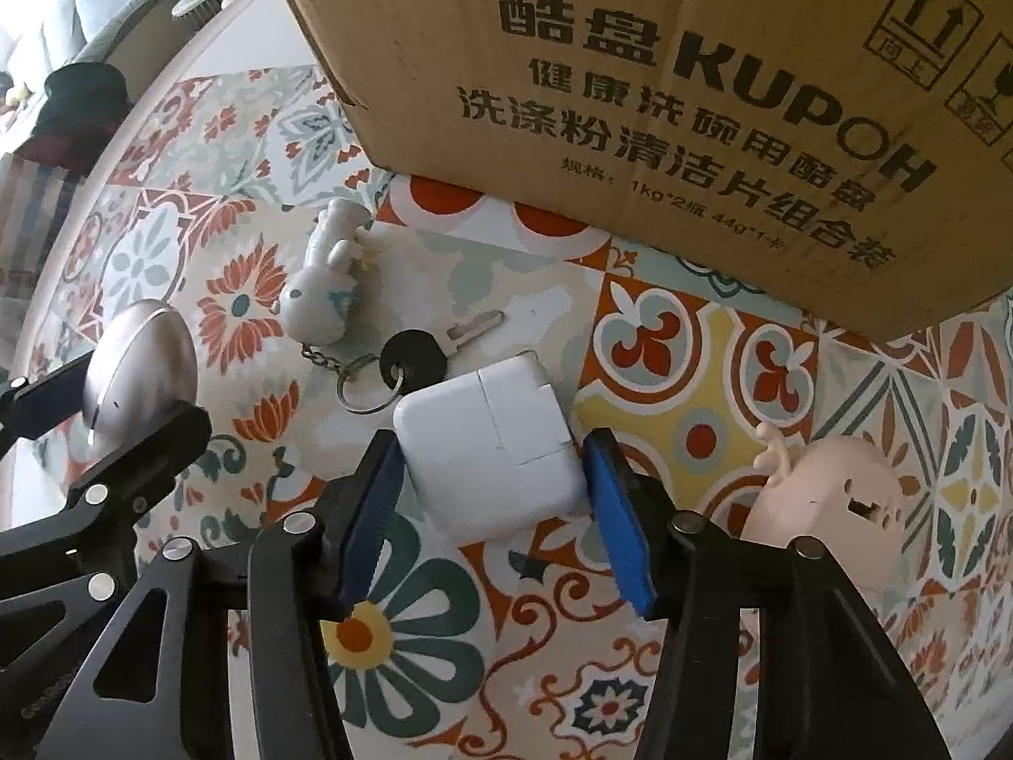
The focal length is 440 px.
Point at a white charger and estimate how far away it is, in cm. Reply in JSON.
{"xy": [487, 444], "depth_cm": 10.8}
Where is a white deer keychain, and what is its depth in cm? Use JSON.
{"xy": [325, 296], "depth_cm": 13.0}
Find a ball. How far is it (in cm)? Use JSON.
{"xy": [142, 359], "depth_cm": 9.9}
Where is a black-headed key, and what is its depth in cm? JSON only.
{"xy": [416, 356], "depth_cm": 14.0}
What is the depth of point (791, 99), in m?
0.063
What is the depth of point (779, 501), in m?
0.092
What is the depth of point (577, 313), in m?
0.145
